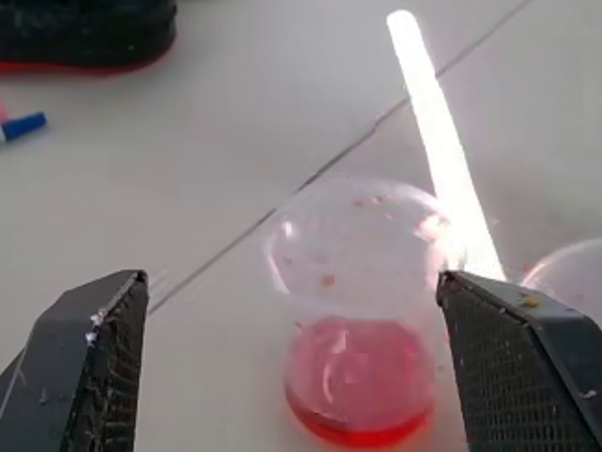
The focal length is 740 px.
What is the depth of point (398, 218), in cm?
29.4
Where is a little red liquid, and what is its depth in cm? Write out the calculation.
Location: (357, 374)
Edges: (285, 383), (431, 383)
Span in pixels = 431 − 285 = 146 px
True span ≈ 6.0 cm
Distance = focal length × true span ÷ span in pixels = 740 × 6.0 ÷ 146 = 30.4 cm
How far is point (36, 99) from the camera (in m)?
0.557
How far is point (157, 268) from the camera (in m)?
0.401
